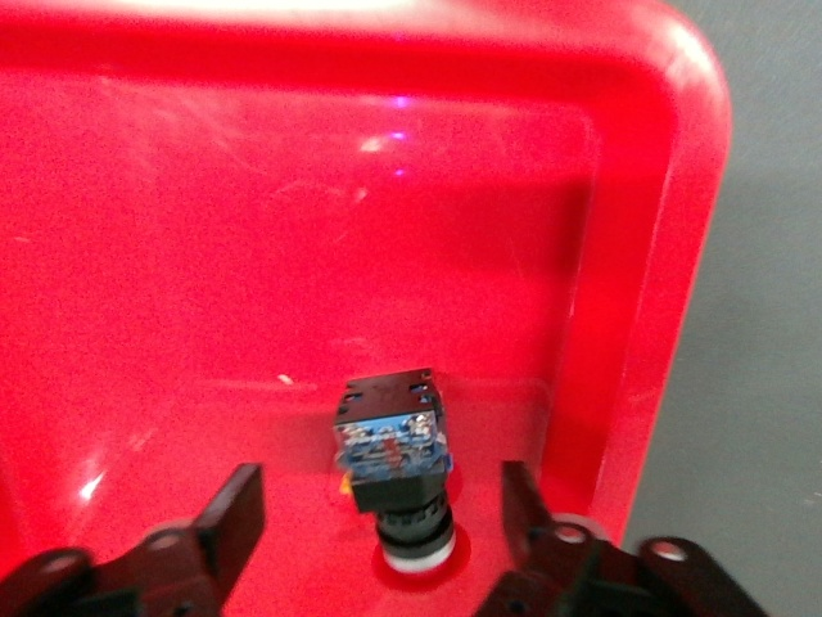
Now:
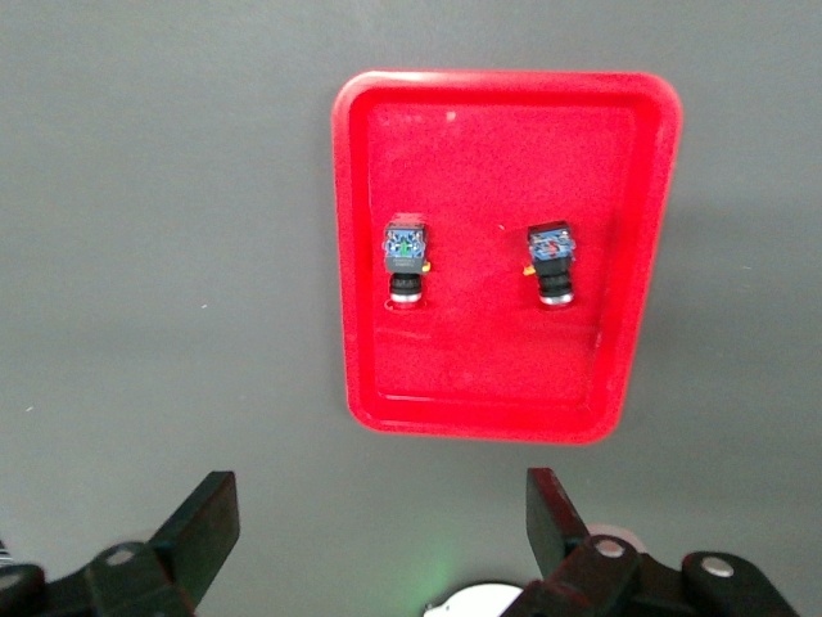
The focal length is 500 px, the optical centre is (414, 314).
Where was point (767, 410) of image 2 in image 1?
out of view
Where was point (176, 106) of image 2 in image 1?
out of view
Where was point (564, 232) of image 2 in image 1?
[418, 419]
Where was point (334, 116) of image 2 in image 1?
out of view
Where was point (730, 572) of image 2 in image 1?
on the gripper
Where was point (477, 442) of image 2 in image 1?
out of view
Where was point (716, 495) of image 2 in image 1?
out of view
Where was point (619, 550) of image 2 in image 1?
on the gripper
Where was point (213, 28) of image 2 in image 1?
out of view
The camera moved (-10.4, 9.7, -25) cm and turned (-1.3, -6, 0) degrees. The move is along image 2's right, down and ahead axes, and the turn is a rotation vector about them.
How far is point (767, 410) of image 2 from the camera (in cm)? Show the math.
Match in image 1: out of view, so can't triangulate
Depth ≈ 48.8 cm
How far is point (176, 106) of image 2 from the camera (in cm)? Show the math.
Match in image 1: out of view, so can't triangulate
Depth ≈ 42.2 cm
